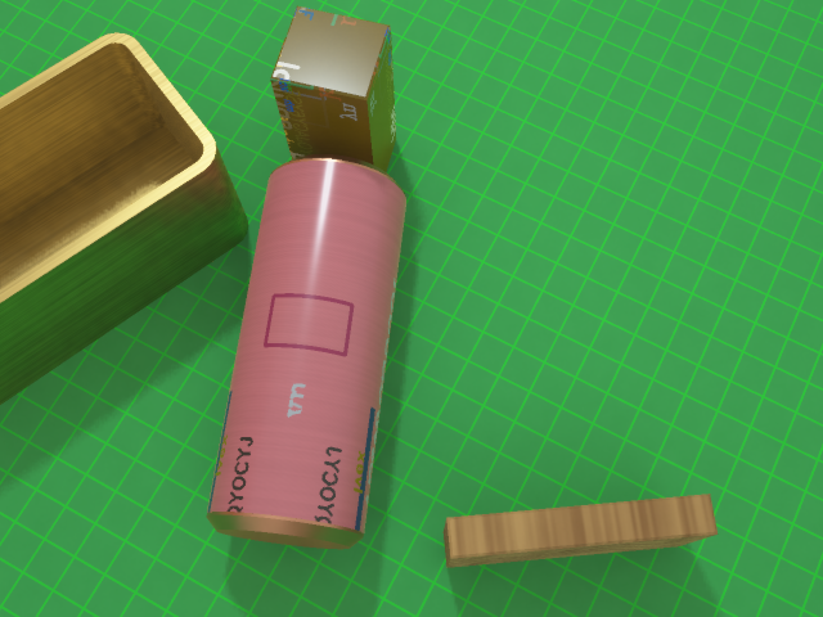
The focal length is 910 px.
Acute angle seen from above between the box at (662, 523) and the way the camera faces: 86°
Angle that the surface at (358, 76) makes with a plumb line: 90°
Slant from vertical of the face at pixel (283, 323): 74°
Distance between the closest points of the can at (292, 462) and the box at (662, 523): 1.1 inches
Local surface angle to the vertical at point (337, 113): 0°
